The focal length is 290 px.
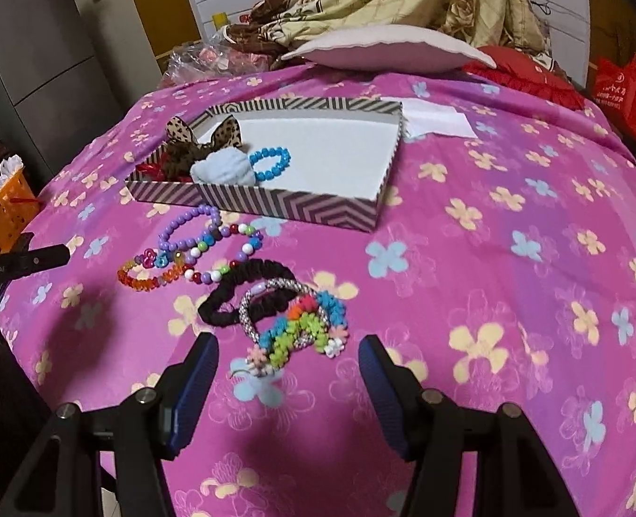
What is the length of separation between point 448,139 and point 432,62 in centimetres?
27.1

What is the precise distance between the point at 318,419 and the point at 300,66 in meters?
0.761

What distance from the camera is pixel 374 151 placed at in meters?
0.330

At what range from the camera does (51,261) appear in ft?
0.518

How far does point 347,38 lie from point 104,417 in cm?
63.9

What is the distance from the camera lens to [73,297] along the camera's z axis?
9.53 inches

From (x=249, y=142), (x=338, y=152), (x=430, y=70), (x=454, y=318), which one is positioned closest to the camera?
(x=454, y=318)

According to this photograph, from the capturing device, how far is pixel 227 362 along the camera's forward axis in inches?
7.31

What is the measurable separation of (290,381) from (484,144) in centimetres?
37.8

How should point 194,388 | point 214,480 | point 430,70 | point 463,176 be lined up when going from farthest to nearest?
point 430,70
point 463,176
point 214,480
point 194,388

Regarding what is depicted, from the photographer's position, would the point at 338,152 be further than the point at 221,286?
Yes

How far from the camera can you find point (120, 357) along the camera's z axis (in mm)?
192

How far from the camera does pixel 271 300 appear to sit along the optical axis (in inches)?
8.03

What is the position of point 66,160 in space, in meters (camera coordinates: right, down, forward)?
(-1.186, -0.488, 0.924)

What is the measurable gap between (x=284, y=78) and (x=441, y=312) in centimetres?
61.3

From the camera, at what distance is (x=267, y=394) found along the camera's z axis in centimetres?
16.9

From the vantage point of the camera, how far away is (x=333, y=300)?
0.195m

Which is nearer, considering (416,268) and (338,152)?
(416,268)

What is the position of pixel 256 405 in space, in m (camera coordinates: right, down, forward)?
(-0.038, 0.095, 0.164)

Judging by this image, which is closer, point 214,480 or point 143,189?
point 214,480

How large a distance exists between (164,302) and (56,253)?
110mm

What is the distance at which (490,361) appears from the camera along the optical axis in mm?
160

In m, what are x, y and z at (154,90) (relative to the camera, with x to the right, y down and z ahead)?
(-0.953, -1.033, 1.318)
